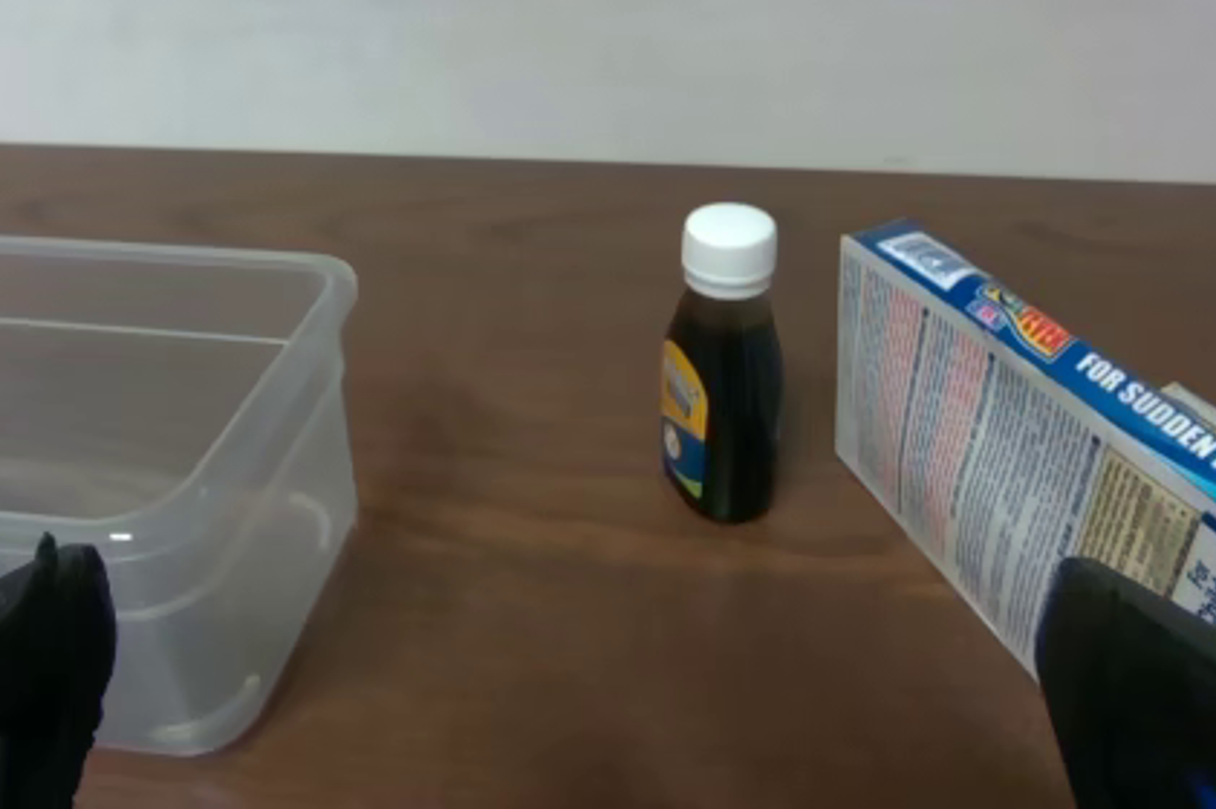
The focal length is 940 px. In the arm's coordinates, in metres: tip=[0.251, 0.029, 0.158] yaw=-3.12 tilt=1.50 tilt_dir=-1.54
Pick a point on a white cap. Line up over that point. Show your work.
White cap: pixel (729, 244)
Going straight down, the gripper lands: below the picture
Offset right in the picture: about 0.042 m
Offset up in the picture: about 0.194 m
Picture right, in the arm's axes = (cos(yaw), sin(yaw)) = (cos(-3.12), sin(-3.12)) = (-1.000, -0.022)
Picture up, in the arm's axes = (-sin(yaw), cos(yaw)) = (0.022, -1.000)
Move = offset right * picture right + offset up * picture up = 0.042 * (-1.000, -0.022) + 0.194 * (0.022, -1.000) = (-0.038, -0.195) m
Target = tip + move = (0.251, 0.029) + (-0.038, -0.195) = (0.213, -0.166) m
Distance to move = sqrt((-0.038)^2 + (-0.195)^2) = 0.199 m
Already lined up (within 0.02 m)? 0.199 >= 0.02, so no
